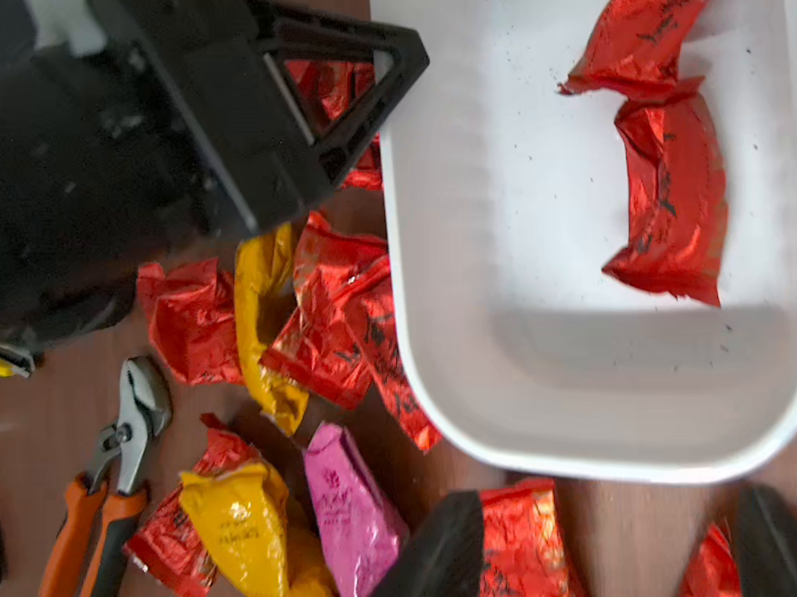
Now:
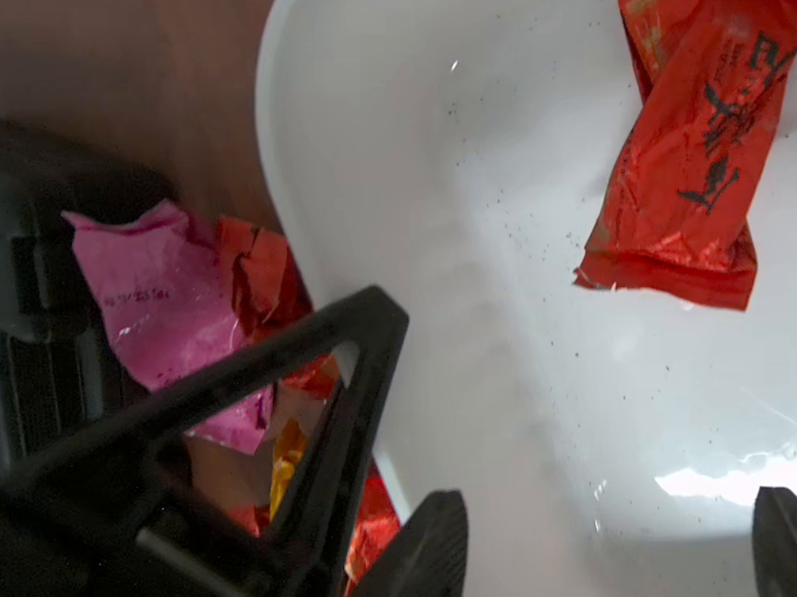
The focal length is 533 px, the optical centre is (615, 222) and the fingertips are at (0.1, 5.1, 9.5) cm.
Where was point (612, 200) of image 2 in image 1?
[593, 38]
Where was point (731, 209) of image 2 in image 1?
[668, 44]
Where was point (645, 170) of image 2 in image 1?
[619, 19]
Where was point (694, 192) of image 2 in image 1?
[647, 34]
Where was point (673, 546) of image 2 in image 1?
[559, 316]
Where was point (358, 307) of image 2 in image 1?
[402, 32]
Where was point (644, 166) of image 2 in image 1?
[619, 17]
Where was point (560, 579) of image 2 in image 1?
[470, 325]
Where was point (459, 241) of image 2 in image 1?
[473, 51]
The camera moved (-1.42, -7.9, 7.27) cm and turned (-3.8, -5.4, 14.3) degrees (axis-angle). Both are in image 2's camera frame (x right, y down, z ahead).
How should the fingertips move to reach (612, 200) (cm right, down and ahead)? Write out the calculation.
Same point in image 1: (593, 38)
Lens distortion: small, but non-square pixels can throw off triangulation
Depth by eye ≈ 14.4 cm
Right of the camera = (x − centre x) × depth ÷ focal length = (612 − 615) × 14.4 ÷ 533 = -0.1 cm
Down from the camera = (y − centre y) × depth ÷ focal length = (200 − 222) × 14.4 ÷ 533 = -0.6 cm
From the fingertips = (right, down, depth) − fingertips = (-0.1, -0.6, 14.4) − (0.1, 5.1, 9.5) = (-0.2, -5.7, 4.9) cm
Is that point where the fingertips would close? no
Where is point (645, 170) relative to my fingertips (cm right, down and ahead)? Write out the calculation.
Same point in image 1: (619, 19)
Lens distortion: small, but non-square pixels can throw off triangulation
Depth by eye ≈ 13.8 cm
Right of the camera = (x − centre x) × depth ÷ focal length = (645 − 615) × 13.8 ÷ 533 = 0.8 cm
Down from the camera = (y − centre y) × depth ÷ focal length = (170 − 222) × 13.8 ÷ 533 = -1.3 cm
From the fingertips = (right, down, depth) − fingertips = (0.8, -1.3, 13.8) − (0.1, 5.1, 9.5) = (0.7, -6.4, 4.3) cm
Is that point where the fingertips would close? no
